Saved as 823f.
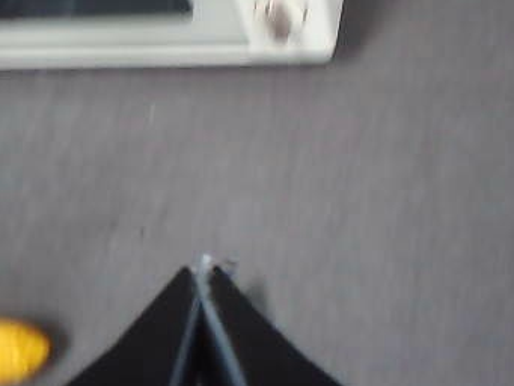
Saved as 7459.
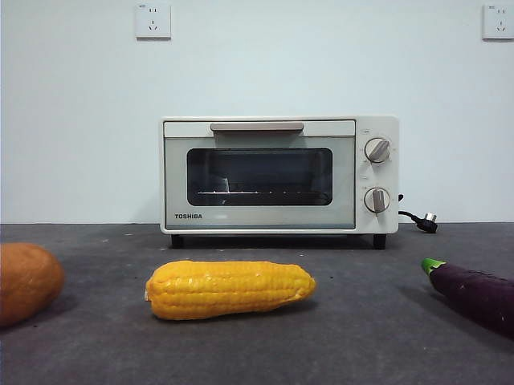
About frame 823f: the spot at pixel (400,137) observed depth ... 19.2 inches
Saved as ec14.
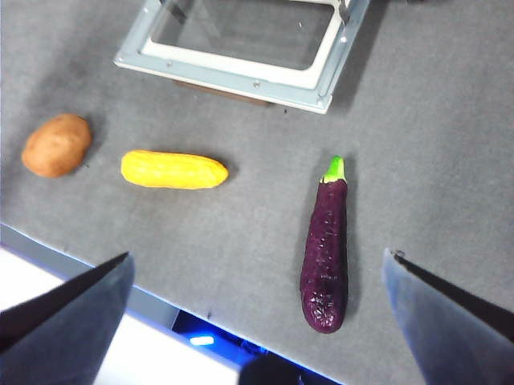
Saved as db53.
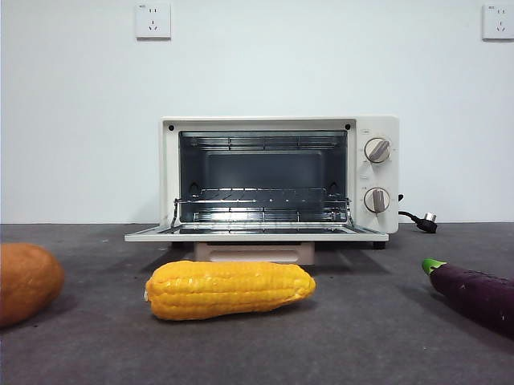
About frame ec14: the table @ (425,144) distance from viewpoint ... 14.7 inches
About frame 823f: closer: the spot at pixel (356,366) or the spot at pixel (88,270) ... The spot at pixel (356,366)
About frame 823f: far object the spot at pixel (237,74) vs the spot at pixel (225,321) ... The spot at pixel (237,74)
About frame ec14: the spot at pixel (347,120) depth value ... 15.9 inches
